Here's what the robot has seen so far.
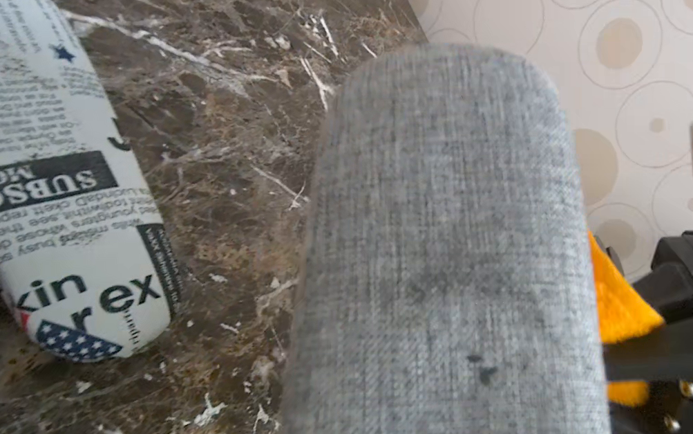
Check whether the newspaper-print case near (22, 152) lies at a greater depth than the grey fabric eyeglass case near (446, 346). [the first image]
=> yes
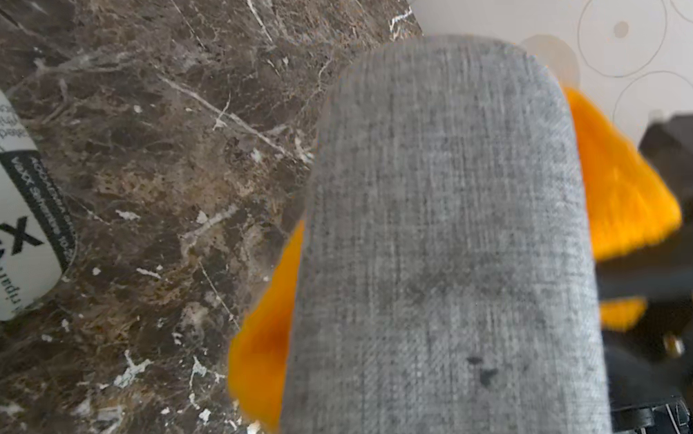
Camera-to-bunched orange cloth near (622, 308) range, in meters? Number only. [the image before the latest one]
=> 0.152
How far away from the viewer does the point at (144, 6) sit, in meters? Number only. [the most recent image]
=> 0.297
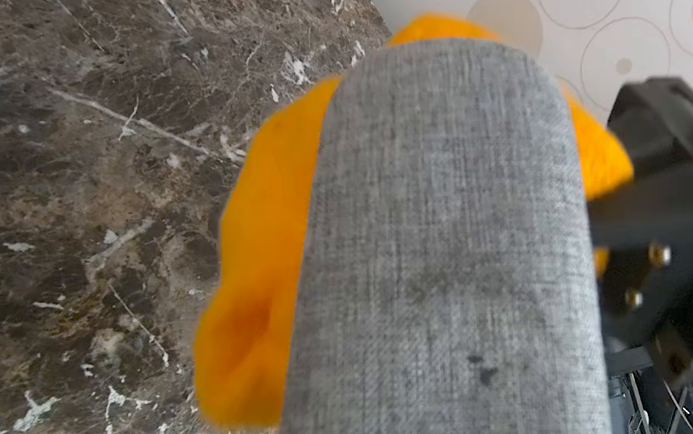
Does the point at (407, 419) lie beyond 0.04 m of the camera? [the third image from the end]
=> yes
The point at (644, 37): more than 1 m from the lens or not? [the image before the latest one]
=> no
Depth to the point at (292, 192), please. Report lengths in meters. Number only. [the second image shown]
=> 0.323
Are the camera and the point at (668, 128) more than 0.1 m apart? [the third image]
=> yes
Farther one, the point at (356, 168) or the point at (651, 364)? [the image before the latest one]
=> point at (651, 364)
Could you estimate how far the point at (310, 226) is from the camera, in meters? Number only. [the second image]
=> 0.096
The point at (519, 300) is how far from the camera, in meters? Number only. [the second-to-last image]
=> 0.077
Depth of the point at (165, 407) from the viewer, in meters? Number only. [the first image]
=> 0.227
